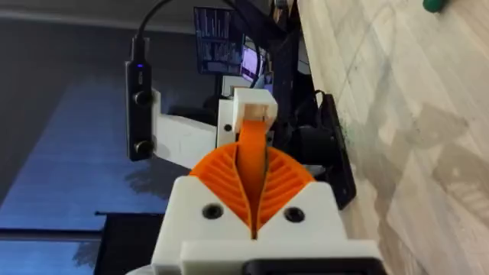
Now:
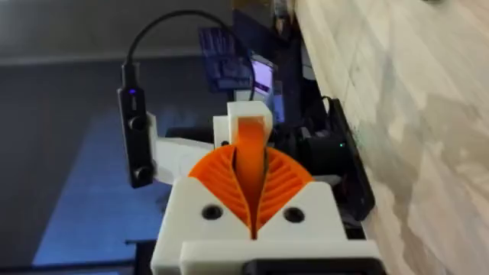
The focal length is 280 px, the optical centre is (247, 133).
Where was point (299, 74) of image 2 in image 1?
[293, 66]
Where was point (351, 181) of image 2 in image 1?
[336, 172]
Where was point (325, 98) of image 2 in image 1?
[319, 93]
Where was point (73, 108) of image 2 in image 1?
[52, 72]
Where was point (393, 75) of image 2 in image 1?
[391, 79]
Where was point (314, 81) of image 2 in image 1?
[308, 75]
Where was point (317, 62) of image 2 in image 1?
[314, 56]
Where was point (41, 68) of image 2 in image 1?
[19, 25]
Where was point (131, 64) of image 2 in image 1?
[141, 38]
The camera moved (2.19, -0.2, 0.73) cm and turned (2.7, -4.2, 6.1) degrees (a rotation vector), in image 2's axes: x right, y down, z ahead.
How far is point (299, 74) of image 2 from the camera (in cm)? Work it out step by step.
Same point in image 1: (293, 66)
Lens distortion: small
With the camera's turn undone = (293, 66) rotated by (-2.7, 4.2, -6.1) degrees = (307, 73)
Parallax in x = 307 - 299 = 8 px, too small to triangulate
Depth by eye ≈ 69.1 cm
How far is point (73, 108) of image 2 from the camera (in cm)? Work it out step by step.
Same point in image 1: (52, 72)
Lens distortion: small
With the camera's turn undone = (52, 72) rotated by (-2.7, 4.2, -6.1) degrees = (78, 107)
Parallax in x = 78 - 73 = 5 px, too small to triangulate
Depth by eye ≈ 176.6 cm
